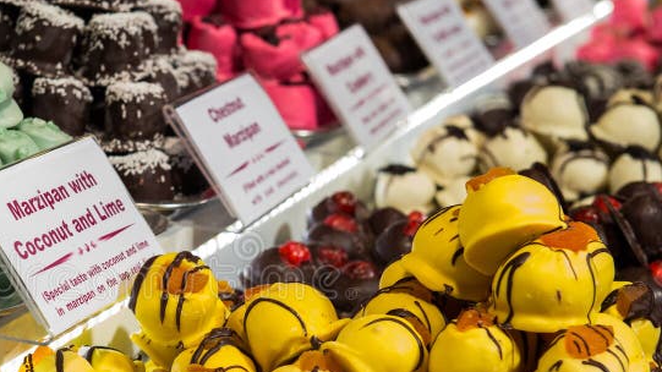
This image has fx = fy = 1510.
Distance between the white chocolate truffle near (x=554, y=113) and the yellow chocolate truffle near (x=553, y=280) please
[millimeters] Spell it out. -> three hundred thirty-four millimetres
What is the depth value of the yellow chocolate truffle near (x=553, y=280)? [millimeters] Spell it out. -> four hundred fifty millimetres
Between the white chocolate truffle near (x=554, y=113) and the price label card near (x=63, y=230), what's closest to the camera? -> the price label card
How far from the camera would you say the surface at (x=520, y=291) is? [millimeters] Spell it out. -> four hundred fifty-three millimetres
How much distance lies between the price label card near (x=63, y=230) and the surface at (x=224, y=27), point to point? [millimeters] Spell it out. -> two hundred sixty-eight millimetres
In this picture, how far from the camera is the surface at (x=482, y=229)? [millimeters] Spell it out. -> four hundred sixty-four millimetres
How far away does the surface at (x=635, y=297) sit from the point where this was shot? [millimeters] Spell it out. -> four hundred eighty-five millimetres
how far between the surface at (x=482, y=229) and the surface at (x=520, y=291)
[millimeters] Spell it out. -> twenty-four millimetres
